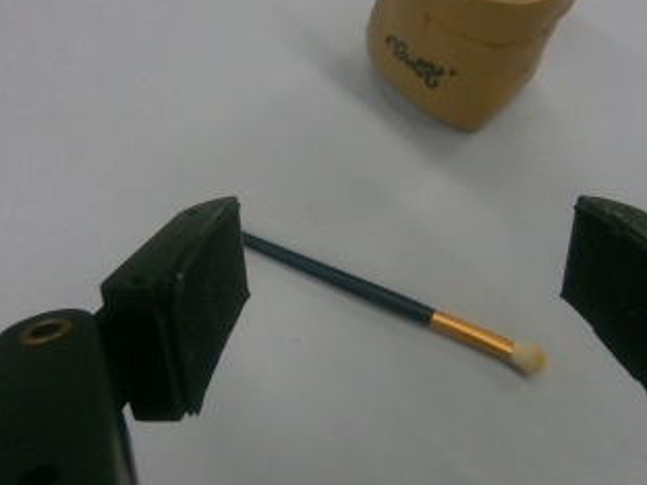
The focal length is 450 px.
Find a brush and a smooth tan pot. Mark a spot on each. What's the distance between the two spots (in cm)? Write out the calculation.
Brush: pixel (519, 355), depth ≈ 17.7 cm
Smooth tan pot: pixel (457, 38), depth ≈ 17.5 cm
Difference in the image plane ≈ 12.7 cm
Depth difference = 17.7 - 17.5 = 0.2 cm
Total distance = sqrt(difference in the image plane^2 + depth difference^2) = sqrt(12.7^2 + 0.2^2) = 12.7 cm
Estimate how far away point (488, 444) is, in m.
0.17
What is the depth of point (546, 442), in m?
0.17
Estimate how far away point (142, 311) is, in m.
0.07
